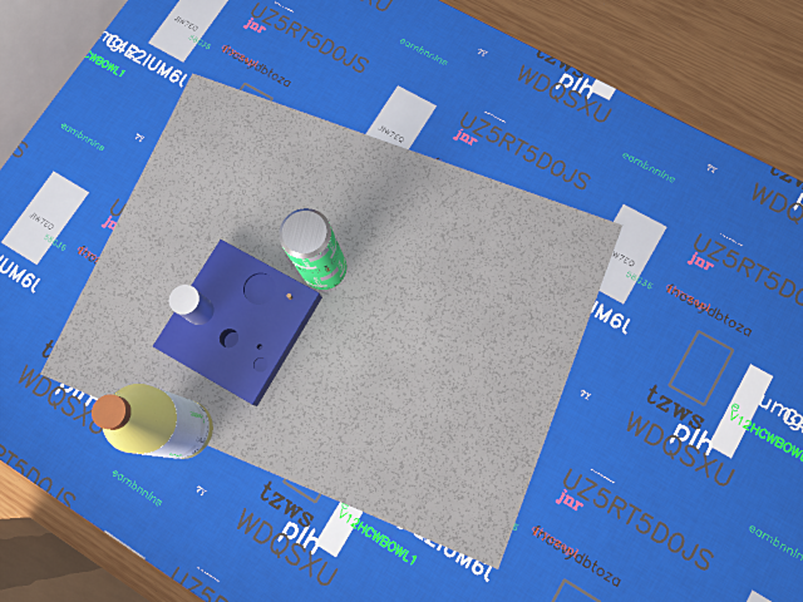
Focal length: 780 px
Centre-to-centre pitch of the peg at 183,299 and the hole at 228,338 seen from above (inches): 2 in
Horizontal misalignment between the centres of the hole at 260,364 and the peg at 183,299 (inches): 4 in
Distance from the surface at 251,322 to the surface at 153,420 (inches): 7 in
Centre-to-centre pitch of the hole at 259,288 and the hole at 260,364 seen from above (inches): 3 in
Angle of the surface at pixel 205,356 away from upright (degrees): 90°
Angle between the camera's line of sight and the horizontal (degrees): 76°
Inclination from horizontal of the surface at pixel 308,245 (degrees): 1°
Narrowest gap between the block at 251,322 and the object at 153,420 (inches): 1 in
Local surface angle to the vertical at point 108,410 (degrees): 90°
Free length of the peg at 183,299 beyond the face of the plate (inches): 2 in
